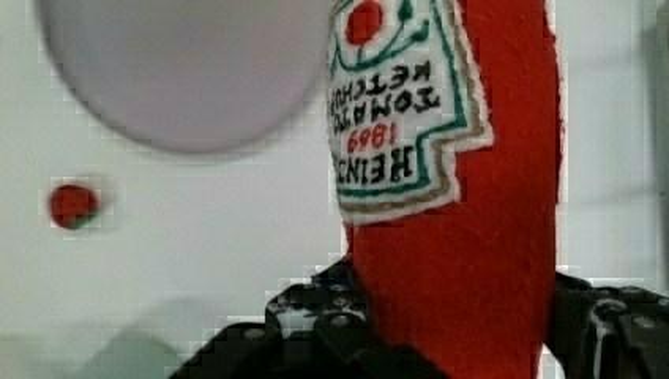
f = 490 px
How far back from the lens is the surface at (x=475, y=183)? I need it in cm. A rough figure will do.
11

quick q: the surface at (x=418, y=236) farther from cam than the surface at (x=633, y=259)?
No.

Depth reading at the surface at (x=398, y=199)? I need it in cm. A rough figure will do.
12

